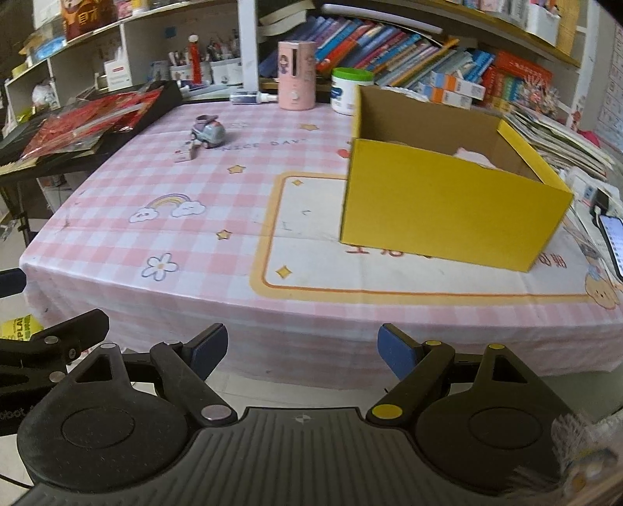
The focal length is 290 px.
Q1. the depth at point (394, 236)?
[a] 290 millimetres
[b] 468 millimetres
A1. a

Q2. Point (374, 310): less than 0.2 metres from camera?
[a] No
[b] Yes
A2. a

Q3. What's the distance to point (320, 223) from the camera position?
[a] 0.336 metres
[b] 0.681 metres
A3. a

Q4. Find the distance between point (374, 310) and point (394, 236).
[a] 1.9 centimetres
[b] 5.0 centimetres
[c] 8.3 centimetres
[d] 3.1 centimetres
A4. c

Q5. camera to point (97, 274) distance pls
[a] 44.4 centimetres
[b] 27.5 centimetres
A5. b

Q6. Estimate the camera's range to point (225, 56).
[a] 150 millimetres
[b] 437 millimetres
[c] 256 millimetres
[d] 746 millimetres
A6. d

